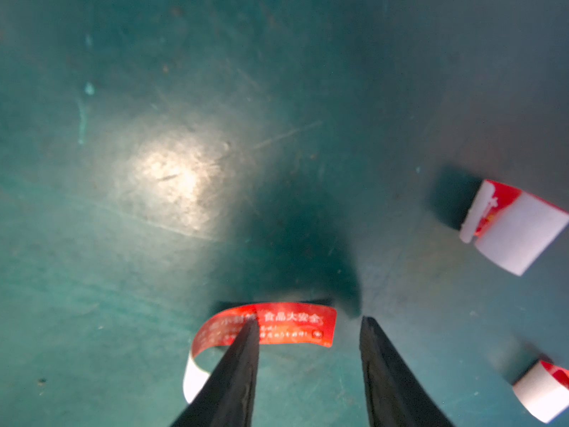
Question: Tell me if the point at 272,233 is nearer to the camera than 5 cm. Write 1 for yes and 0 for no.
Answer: 0

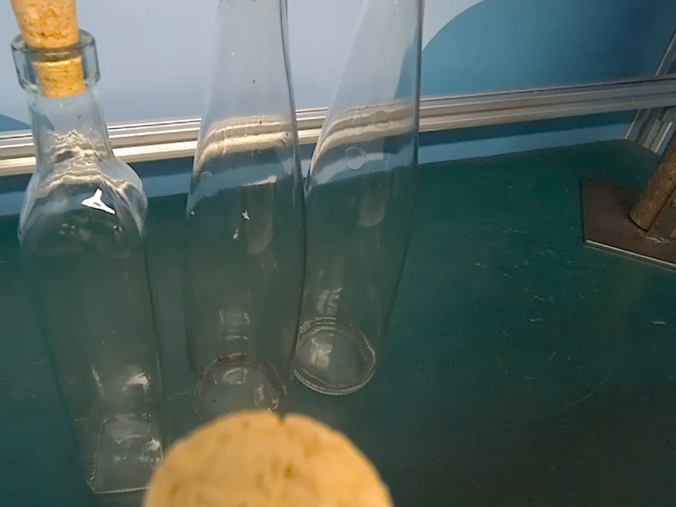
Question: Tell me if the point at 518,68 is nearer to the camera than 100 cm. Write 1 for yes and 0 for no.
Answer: 1

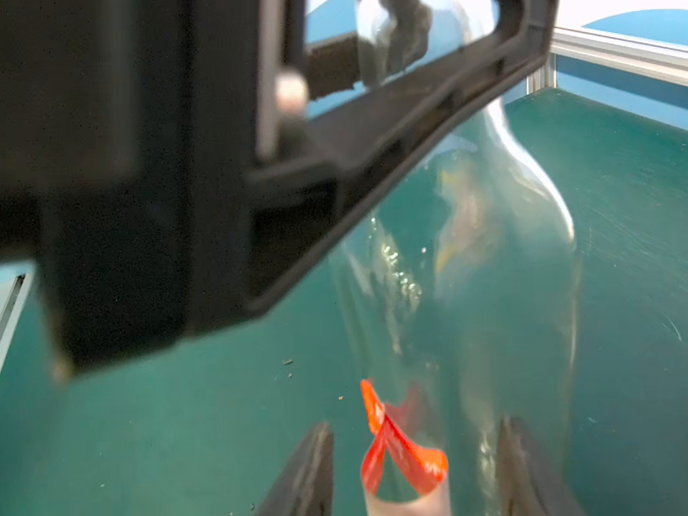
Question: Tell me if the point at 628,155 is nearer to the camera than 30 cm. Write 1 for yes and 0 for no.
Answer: 0

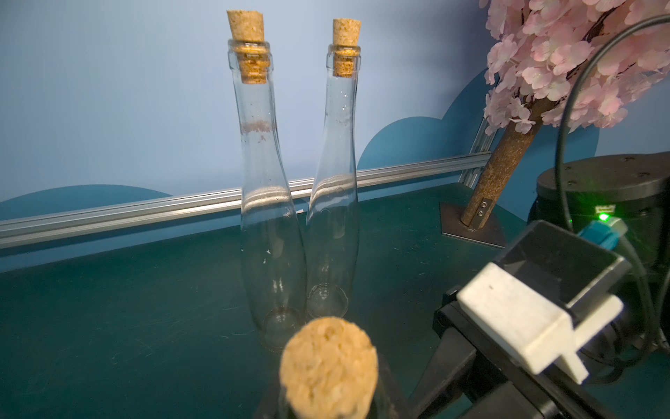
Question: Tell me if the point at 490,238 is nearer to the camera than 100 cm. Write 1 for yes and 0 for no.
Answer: 1

